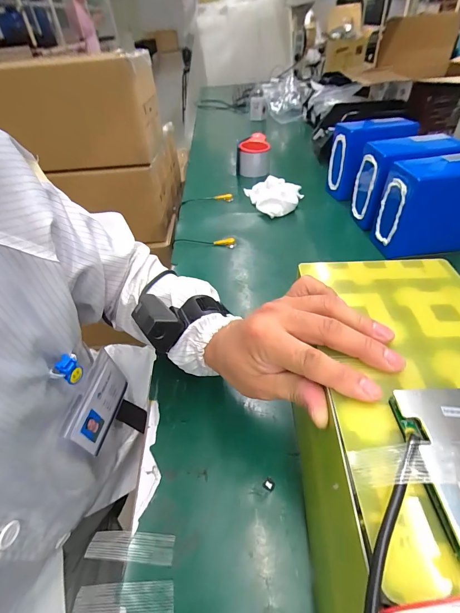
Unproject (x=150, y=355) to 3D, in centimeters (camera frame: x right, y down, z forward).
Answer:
(-15.1, 9.2, 59.1)

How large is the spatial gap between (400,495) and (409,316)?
141 millimetres

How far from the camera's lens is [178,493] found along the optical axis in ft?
0.95

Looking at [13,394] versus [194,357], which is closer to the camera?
[13,394]

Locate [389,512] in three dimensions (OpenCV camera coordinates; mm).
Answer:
(75, 98, 147)

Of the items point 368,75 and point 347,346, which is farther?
point 368,75

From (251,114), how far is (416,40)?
27.28 inches

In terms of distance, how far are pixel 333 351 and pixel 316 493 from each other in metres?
0.14

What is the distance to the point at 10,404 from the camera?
242 millimetres

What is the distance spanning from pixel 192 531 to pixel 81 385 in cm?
17.5

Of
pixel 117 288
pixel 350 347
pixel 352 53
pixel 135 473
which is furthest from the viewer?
pixel 352 53

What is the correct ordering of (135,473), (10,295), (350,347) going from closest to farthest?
1. (350,347)
2. (10,295)
3. (135,473)

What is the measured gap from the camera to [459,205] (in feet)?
1.55

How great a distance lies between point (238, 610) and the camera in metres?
0.23

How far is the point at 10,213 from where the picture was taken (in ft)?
0.72

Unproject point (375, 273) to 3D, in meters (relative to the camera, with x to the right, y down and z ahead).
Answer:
(0.133, -0.030, 0.285)

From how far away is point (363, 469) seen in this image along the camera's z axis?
0.538 feet

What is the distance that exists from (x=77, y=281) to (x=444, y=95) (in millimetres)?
1148

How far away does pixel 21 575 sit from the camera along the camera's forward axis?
12.03 inches

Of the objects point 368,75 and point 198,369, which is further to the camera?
point 368,75

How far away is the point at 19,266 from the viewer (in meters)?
0.24

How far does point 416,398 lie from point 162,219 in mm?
818

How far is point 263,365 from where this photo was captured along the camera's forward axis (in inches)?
8.98
